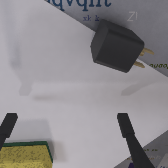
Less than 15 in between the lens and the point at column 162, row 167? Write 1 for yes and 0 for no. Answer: 1
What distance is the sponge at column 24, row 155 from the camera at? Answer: 203 mm
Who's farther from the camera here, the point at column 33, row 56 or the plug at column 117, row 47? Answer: the point at column 33, row 56
